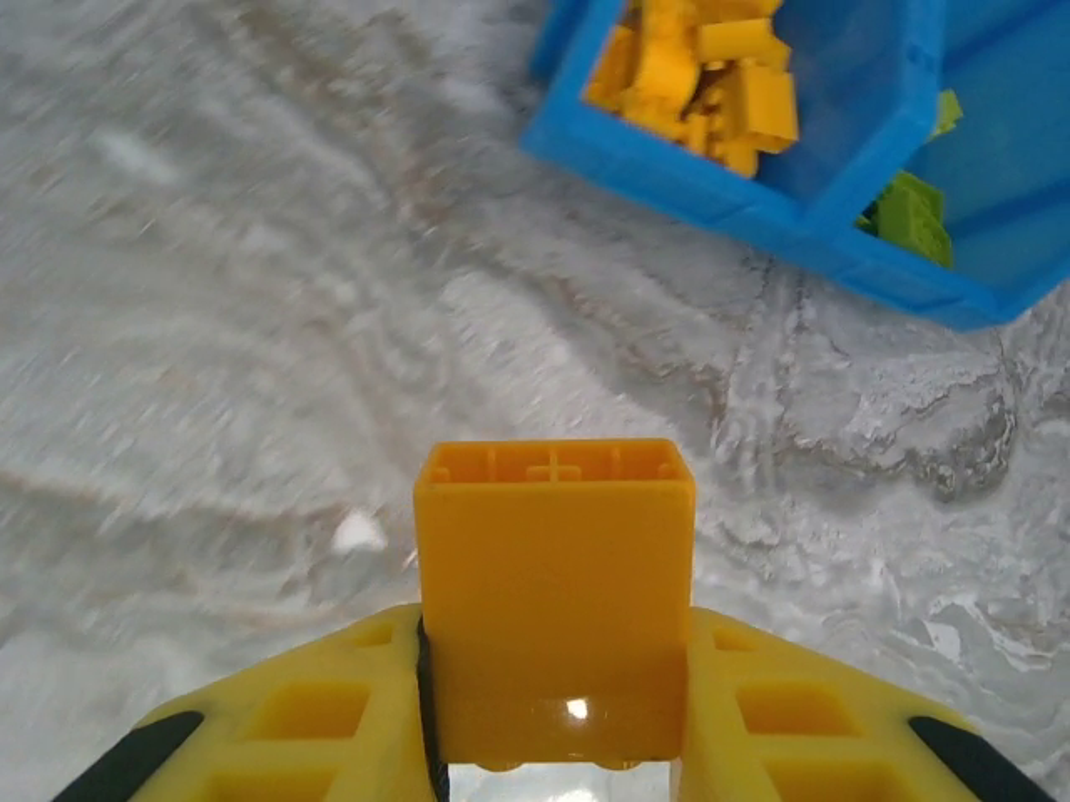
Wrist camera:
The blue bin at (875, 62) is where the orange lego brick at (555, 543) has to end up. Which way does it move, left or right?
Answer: right
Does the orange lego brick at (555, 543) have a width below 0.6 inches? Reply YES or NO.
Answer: NO
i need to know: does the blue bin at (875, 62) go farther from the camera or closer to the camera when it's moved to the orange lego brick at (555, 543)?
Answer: closer
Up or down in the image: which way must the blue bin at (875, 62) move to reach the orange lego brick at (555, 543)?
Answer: down
